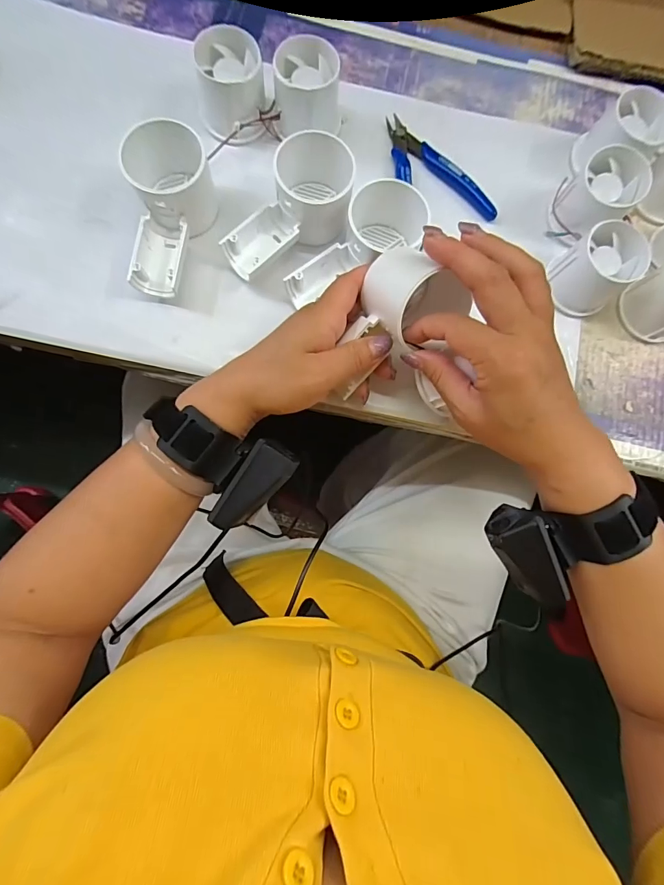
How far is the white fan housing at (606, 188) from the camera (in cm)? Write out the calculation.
Endpoints: (550, 236), (643, 155)
Actual size ≈ 10.1 cm
Size in the image = √((643 − 550)² + (236 − 155)²) = 123 px
Focal length ≈ 410 px
Distance = focal length × actual size / size in the image = 410 × 10.1 / 123 = 33.7 cm
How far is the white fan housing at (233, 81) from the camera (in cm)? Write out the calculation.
Endpoints: (211, 25), (226, 137)
Actual size ≈ 9.1 cm
Size in the image = √((226 − 211)² + (137 − 25)²) = 113 px
Distance = focal length × actual size / size in the image = 410 × 9.1 / 113 = 33.0 cm
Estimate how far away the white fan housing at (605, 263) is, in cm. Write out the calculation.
Endpoints: (554, 305), (643, 235)
Actual size ≈ 9.1 cm
Size in the image = √((643 − 554)² + (305 − 235)²) = 113 px
Distance = focal length × actual size / size in the image = 410 × 9.1 / 113 = 33.0 cm
